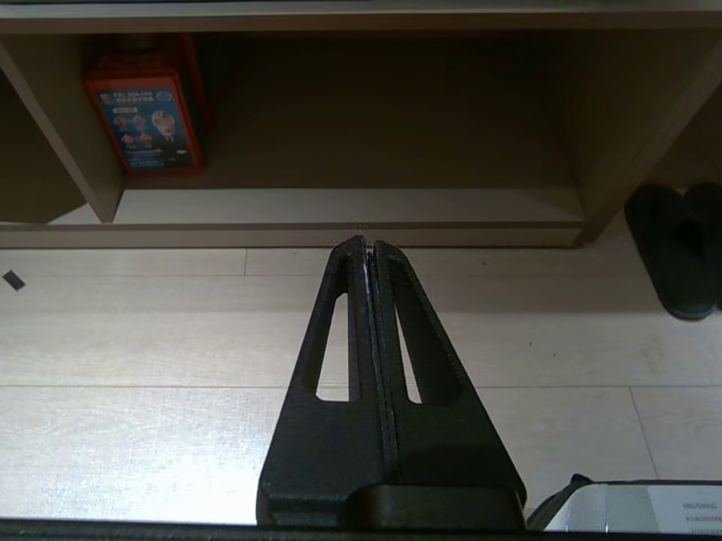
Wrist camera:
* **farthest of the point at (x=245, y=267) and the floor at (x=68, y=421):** point at (x=245, y=267)
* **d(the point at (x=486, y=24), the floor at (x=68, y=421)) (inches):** 29.4
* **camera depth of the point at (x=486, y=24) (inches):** 20.7
